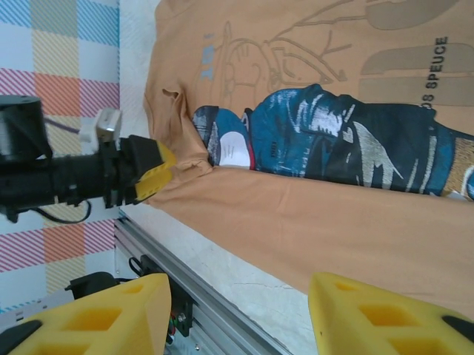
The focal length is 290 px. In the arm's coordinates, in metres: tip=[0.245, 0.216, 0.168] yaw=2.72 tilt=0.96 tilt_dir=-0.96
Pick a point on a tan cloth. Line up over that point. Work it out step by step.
Tan cloth: at (224, 53)
Spot straight below the gripper: (421, 225)
Gap right in the image ≈ -0.206 m
Gap up in the image ≈ 0.178 m
Image right, in the arm's axes = (cos(yaw), sin(yaw)) = (cos(2.72), sin(2.72)) = (-0.912, 0.409)
Image up, in the arm's axes = (-sin(yaw), cos(yaw)) = (-0.409, -0.912)
Move = gap right · image right + gap up · image up = -0.206 · (-0.912, 0.409) + 0.178 · (-0.409, -0.912) = (0.115, -0.247) m
New position = tip + move = (0.245, 0.216) + (0.115, -0.247) = (0.360, -0.031) m
Distance to move = √(0.115² + (-0.247)²) = 0.272 m
Lined up already (within 0.02 m)? 0.272 ≥ 0.02, so no
